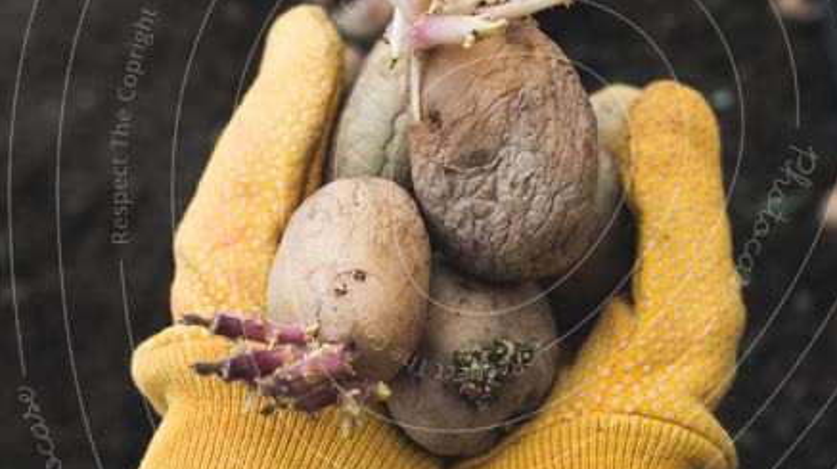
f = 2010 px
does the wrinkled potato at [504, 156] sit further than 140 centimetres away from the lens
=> no
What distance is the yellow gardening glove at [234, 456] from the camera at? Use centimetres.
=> 64.9 centimetres
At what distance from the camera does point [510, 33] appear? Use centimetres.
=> 63.2 centimetres
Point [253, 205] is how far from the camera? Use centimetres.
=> 67.7 centimetres
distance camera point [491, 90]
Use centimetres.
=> 62.4 centimetres
